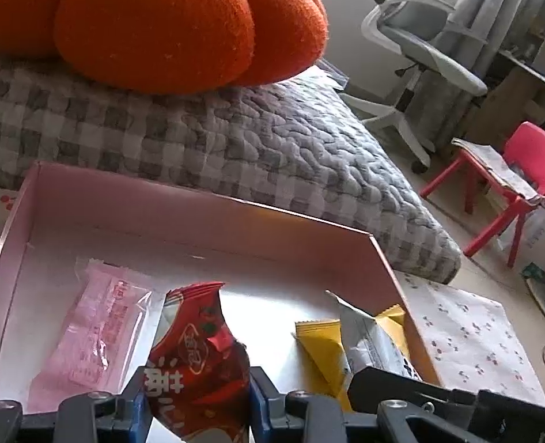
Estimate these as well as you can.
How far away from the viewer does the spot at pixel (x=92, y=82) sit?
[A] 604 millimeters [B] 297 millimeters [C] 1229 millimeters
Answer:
B
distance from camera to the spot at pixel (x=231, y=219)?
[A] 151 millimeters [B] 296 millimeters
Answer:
B
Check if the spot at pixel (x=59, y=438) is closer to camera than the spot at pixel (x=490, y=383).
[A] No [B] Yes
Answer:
B
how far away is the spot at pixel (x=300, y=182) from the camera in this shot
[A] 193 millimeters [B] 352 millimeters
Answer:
B
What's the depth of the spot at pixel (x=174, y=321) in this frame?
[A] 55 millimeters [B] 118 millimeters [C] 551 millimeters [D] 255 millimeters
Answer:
B
